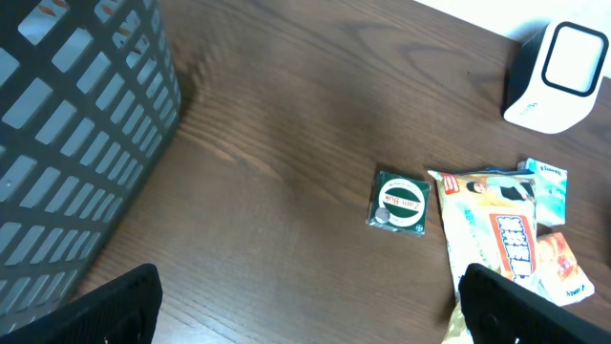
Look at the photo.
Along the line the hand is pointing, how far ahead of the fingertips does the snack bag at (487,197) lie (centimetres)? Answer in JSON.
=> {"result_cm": 22.4}
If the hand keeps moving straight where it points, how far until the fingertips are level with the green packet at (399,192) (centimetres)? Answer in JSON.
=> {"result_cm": 24.0}
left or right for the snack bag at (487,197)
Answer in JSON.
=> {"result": "right"}
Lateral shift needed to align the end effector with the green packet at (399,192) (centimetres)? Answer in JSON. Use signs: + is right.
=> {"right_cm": 10.7}
